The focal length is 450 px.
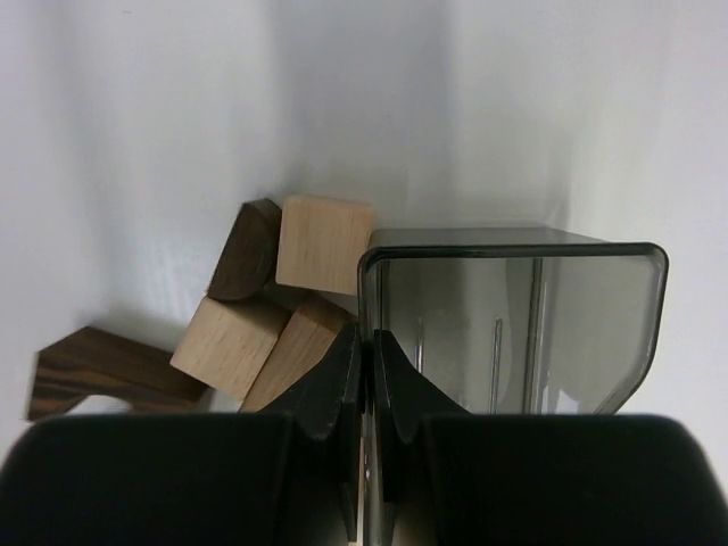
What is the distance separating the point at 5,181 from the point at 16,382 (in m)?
0.09

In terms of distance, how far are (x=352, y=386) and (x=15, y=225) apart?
0.16 metres

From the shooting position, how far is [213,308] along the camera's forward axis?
157 millimetres

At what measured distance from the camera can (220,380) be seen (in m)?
0.16

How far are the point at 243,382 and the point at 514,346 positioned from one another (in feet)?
0.35

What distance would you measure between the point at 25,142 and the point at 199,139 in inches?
2.62

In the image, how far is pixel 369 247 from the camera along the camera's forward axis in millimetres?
150

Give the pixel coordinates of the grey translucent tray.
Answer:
(512, 245)

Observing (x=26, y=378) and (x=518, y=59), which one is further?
(x=26, y=378)

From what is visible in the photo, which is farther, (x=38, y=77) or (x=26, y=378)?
(x=26, y=378)

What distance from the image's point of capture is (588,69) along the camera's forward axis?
0.16 m

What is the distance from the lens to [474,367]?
183 millimetres

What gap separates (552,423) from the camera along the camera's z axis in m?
0.03

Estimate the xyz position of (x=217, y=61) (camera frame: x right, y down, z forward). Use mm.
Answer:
(-56, -79, 161)

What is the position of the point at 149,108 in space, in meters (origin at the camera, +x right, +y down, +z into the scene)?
(-0.083, -0.063, 0.165)

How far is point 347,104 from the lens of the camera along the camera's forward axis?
0.17 metres

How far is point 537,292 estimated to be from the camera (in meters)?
0.17
